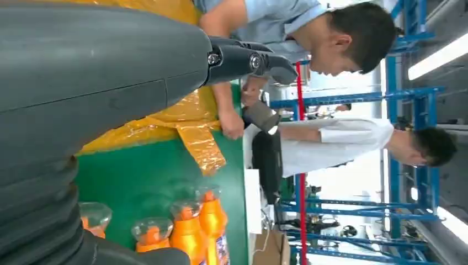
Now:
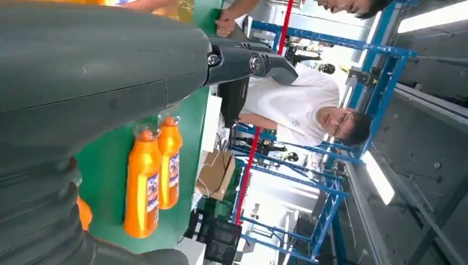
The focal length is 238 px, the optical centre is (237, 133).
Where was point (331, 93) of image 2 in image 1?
[372, 142]
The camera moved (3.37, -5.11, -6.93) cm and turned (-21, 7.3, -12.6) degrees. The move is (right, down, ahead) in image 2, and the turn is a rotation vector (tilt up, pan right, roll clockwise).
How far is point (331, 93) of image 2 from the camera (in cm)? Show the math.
In image 1: (372, 142)
Lens distortion: small
With the camera's turn undone = (372, 142) rotated by (21, -7.3, 12.6) degrees = (342, 81)
Parallax in y = 81 − 93 = -12 px
Pixels from centre = 81 − 133 = -52 px
Depth = (focal length × move down − pixels from centre × move ahead) ÷ parallax = (238 × (-5.11) − (-52) × (-6.93)) ÷ (-12) = (-1216.18 − 360.36) ÷ (-12) = -1576.54 ÷ (-12) = 131.4 cm
